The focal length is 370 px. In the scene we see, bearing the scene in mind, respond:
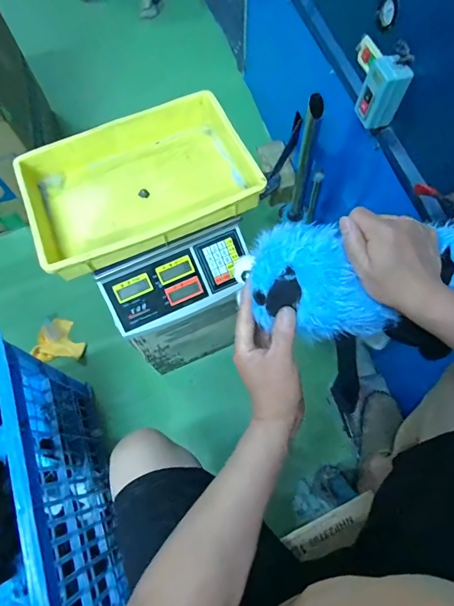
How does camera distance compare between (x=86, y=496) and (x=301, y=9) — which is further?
(x=301, y=9)

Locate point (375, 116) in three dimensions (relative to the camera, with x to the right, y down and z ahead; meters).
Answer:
(0.271, -0.339, 0.670)

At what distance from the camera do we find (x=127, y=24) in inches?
70.68

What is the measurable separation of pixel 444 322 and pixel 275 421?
19.7cm

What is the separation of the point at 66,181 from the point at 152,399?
574 millimetres

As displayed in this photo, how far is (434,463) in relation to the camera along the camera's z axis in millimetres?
529

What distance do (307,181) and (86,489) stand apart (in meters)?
0.922

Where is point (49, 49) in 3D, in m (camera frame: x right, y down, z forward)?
(-0.886, -1.266, 1.843)

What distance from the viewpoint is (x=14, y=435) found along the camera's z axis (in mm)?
569

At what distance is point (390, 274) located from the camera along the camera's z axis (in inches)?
14.75

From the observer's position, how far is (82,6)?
173.4cm

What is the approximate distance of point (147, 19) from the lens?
5.834 ft

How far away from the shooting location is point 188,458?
601 mm

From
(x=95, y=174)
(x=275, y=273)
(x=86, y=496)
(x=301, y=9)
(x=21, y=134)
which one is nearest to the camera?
(x=275, y=273)

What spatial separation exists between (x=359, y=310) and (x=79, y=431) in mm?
711

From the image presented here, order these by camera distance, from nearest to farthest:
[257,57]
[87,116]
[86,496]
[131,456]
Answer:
[131,456]
[86,496]
[257,57]
[87,116]

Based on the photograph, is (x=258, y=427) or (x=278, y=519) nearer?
(x=258, y=427)

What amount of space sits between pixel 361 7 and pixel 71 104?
5.979ft

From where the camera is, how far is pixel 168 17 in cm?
176.9

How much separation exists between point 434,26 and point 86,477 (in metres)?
1.037

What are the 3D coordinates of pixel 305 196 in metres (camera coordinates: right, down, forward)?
(0.220, -0.295, 1.025)

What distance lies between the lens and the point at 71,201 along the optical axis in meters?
0.661

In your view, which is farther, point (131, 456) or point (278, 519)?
point (278, 519)
